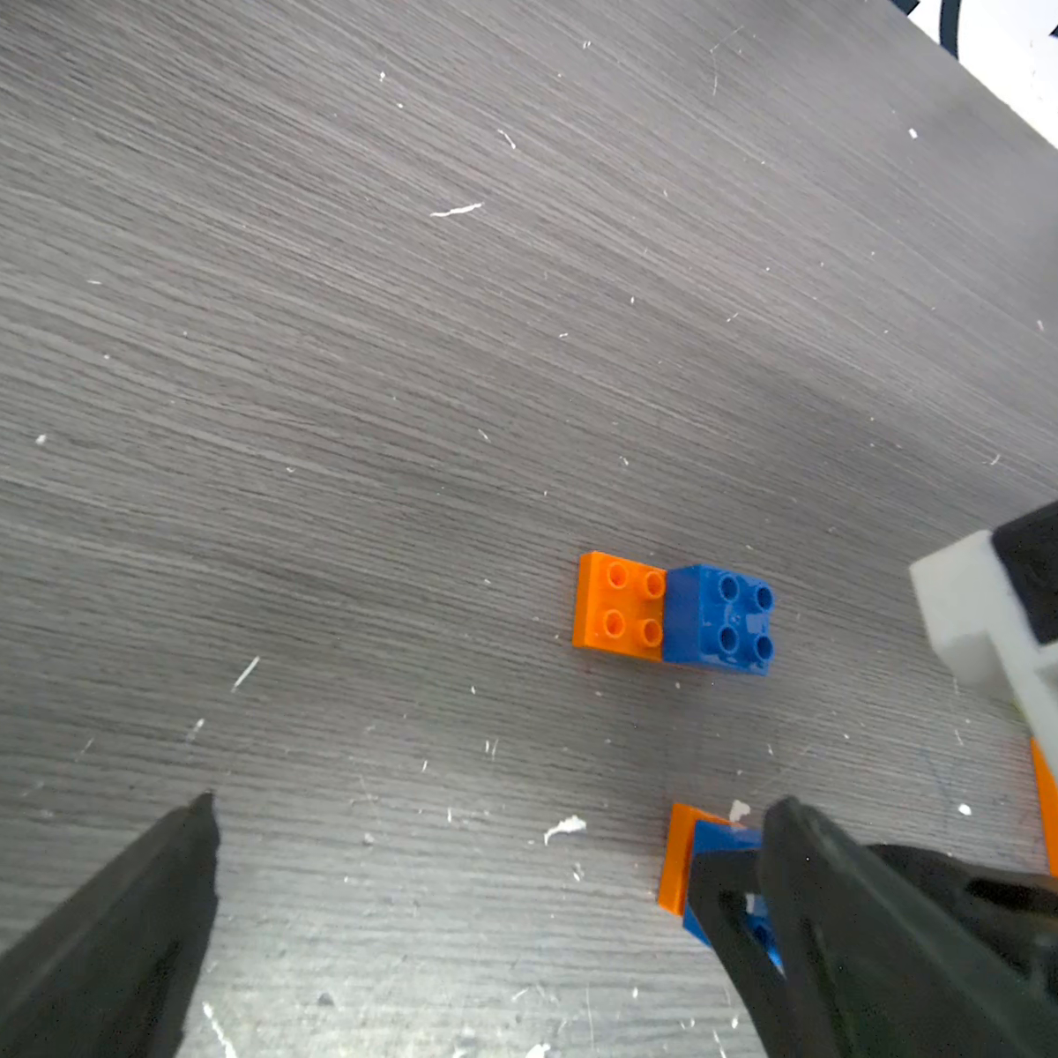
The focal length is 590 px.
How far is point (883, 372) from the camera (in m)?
0.328
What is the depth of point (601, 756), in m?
0.209
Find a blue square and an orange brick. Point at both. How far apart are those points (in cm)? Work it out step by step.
Blue square: at (720, 604), depth ≈ 20.5 cm
Orange brick: at (620, 589), depth ≈ 21.5 cm
Difference across the image ≈ 3.3 cm
Depth difference = 21.5 - 20.5 = 1.0 cm
Straight-line distance = √(difference across the image² + depth difference²) = √(3.3² + 1.0²) = 3.4 cm
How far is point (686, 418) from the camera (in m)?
0.260
